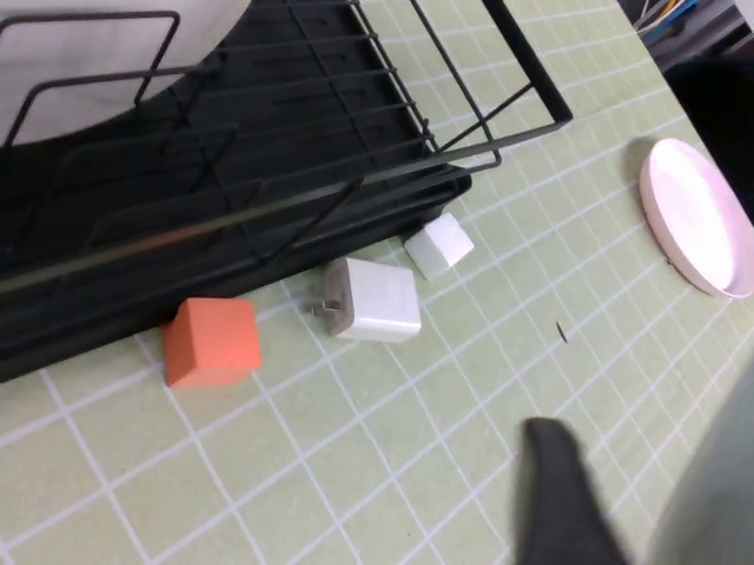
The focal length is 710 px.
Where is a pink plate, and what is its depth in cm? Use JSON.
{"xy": [696, 212], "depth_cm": 81.2}
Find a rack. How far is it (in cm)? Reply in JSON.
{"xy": [236, 140], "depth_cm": 44.5}
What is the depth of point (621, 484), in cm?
53.7
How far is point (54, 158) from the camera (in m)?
0.365
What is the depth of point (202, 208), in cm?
40.2
